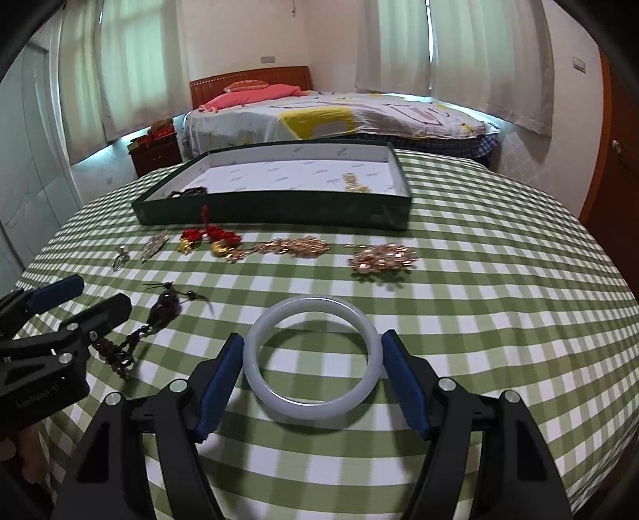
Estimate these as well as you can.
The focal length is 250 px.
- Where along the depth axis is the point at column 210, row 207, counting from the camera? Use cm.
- 23.2 centimetres.
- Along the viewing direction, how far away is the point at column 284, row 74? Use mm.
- 2059 millimetres.
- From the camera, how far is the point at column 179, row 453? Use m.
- 0.044 metres.
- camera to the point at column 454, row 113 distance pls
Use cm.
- 98.6 centimetres.
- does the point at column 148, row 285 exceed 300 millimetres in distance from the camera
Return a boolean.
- False
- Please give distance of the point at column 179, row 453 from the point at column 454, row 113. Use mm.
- 1597 millimetres.
